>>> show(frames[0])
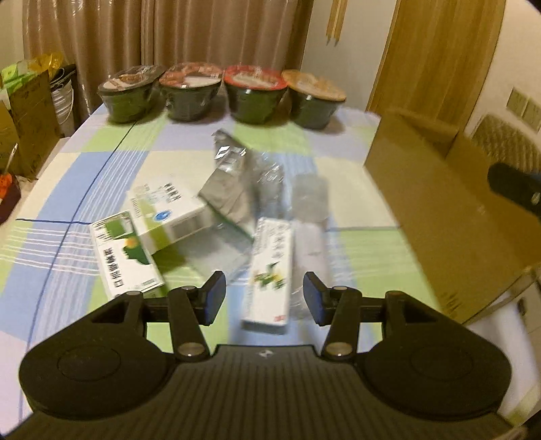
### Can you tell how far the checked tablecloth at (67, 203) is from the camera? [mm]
Relative to the camera, the checked tablecloth at (67, 203) sits at a depth of 288 millimetres.

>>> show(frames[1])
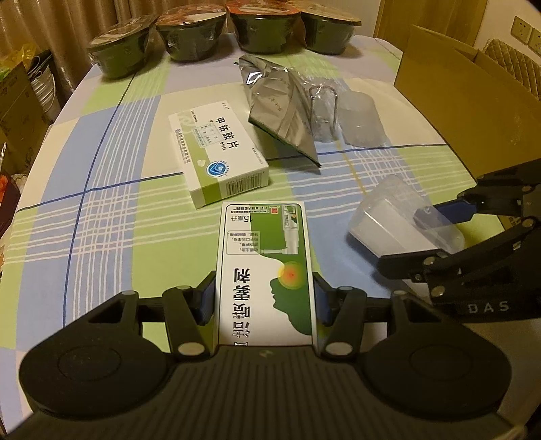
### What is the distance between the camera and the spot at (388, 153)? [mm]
Relative to the camera, the spot at (388, 153) sits at a depth of 265 millimetres.

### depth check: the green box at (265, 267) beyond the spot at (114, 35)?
no

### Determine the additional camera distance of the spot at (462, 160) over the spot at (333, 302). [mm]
The range offset of the spot at (462, 160) beyond the spot at (333, 302) is 158 millimetres.

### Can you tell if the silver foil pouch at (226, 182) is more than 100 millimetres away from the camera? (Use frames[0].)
yes

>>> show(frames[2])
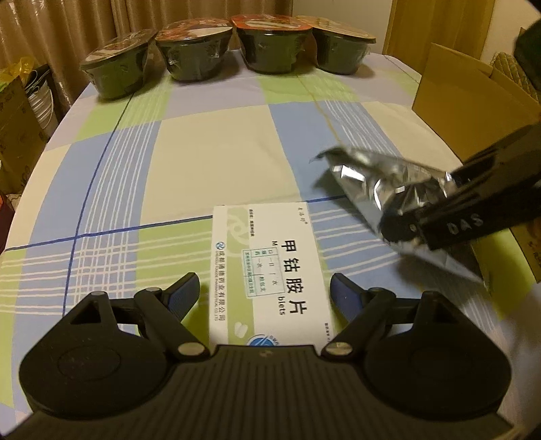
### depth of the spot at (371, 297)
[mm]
From the viewpoint of this photo, the spot at (371, 297) is 100 millimetres away.

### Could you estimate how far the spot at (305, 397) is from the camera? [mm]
From the lens, the spot at (305, 397) is about 44 millimetres away.

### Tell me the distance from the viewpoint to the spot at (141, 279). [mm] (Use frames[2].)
The spot at (141, 279) lies at roughly 172 millimetres from the camera.

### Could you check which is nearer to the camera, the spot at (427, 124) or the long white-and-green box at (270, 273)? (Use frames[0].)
Between the long white-and-green box at (270, 273) and the spot at (427, 124), the nearer to the camera turns out to be the long white-and-green box at (270, 273).

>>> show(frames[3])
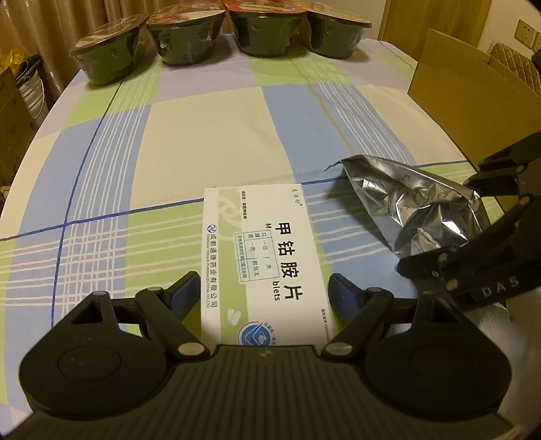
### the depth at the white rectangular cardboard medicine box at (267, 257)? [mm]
Measured from the camera, the white rectangular cardboard medicine box at (267, 257) is 148 millimetres away.

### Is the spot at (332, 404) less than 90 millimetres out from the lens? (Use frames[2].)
yes

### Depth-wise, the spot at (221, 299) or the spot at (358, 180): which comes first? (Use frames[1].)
Of the spot at (221, 299) and the spot at (358, 180), nearest the camera position is the spot at (221, 299).

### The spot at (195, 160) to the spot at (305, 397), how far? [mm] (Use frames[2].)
The real-world distance between the spot at (195, 160) and the spot at (305, 397) is approximately 241 millimetres.

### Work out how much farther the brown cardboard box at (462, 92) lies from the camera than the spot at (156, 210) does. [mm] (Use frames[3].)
The range offset of the brown cardboard box at (462, 92) beyond the spot at (156, 210) is 33 millimetres.

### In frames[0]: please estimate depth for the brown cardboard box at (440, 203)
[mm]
The brown cardboard box at (440, 203) appears at a camera distance of 257 millimetres.

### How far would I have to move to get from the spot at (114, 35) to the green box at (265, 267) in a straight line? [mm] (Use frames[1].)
Measured point to point, the spot at (114, 35) and the green box at (265, 267) are 468 millimetres apart.

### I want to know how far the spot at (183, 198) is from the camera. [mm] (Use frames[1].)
The estimated depth of the spot at (183, 198) from the camera is 222 millimetres.

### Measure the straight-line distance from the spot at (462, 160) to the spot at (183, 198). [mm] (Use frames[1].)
The Euclidean distance from the spot at (462, 160) to the spot at (183, 198) measures 353 millimetres.

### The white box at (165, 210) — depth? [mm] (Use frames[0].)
Measured from the camera, the white box at (165, 210) is 236 millimetres away.

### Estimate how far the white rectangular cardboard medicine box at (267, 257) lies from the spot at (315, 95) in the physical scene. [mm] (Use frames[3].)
The real-world distance between the spot at (315, 95) and the white rectangular cardboard medicine box at (267, 257) is approximately 244 millimetres.

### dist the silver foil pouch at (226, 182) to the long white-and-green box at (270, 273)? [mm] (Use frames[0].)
From the silver foil pouch at (226, 182) to the long white-and-green box at (270, 273) it is 111 millimetres.

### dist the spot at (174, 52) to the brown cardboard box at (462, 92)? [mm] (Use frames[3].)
The distance of the spot at (174, 52) from the brown cardboard box at (462, 92) is about 420 millimetres.

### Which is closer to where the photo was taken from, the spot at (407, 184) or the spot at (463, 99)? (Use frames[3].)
Of the spot at (407, 184) and the spot at (463, 99), the shallower in depth is the spot at (407, 184).

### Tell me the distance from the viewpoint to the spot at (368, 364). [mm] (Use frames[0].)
From where the picture was taken, the spot at (368, 364) is about 51 millimetres away.

